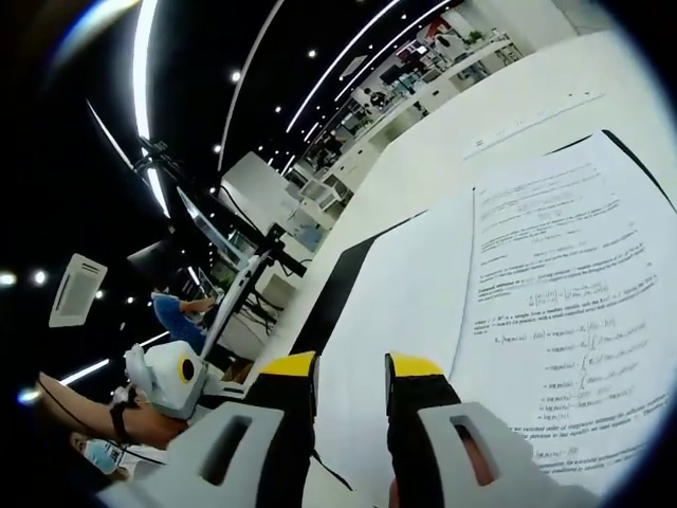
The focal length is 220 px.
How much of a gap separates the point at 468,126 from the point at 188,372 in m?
0.608

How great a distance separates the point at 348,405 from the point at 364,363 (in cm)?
4.4

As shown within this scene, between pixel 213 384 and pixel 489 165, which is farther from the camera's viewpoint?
pixel 489 165

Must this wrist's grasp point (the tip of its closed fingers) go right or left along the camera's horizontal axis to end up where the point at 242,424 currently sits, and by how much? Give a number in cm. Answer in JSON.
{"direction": "left", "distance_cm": 3.7}

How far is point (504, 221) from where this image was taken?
15.6 cm

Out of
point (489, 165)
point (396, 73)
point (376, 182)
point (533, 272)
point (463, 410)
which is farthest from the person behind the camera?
point (396, 73)

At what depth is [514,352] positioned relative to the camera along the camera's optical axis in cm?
9.1

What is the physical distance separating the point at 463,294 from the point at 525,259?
0.055 metres

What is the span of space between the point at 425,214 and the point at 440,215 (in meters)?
0.035

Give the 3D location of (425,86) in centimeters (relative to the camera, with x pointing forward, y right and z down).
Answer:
(191.7, 92.4, -202.0)

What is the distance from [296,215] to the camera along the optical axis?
4154 mm

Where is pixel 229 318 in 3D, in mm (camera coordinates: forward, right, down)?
(429, -257, 129)

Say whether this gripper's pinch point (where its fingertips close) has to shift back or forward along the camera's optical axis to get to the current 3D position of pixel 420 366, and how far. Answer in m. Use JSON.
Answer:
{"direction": "back", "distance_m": 0.031}

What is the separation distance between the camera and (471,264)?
0.164 metres

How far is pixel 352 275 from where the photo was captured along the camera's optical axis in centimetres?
34.8

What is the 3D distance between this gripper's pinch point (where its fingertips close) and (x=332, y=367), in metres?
0.117

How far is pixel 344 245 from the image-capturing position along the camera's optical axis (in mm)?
482

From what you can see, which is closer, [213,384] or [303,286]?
[213,384]

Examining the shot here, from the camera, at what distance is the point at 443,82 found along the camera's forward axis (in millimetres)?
1400

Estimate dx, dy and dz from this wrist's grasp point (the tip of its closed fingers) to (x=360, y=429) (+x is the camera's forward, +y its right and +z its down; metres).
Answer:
(0.011, 0.006, 0.070)

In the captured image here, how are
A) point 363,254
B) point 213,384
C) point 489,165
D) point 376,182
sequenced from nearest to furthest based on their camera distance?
1. point 213,384
2. point 489,165
3. point 363,254
4. point 376,182

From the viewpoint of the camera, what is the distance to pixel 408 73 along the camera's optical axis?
12.571 feet

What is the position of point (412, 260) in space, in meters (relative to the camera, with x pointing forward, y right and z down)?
(0.242, 0.073, 0.002)

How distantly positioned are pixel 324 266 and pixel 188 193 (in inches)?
13.93

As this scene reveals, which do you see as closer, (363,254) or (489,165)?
(489,165)

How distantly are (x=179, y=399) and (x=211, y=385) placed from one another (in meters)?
0.061

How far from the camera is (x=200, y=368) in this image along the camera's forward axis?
0.189m
